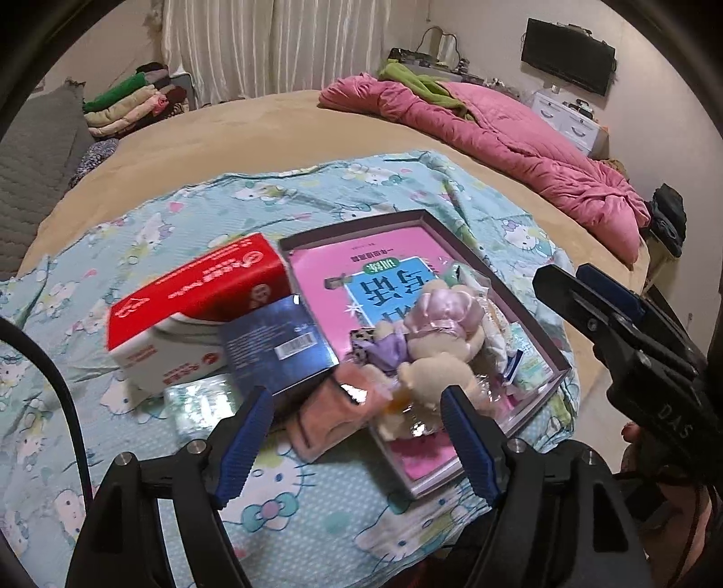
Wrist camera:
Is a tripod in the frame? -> No.
Give the pixel coordinates of any tray. -> (x=533, y=325)
Which is farther from the spot the photo was taken from, the spot at (x=476, y=144) or the spot at (x=288, y=182)? -> The spot at (x=476, y=144).
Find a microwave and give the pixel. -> Microwave not visible.
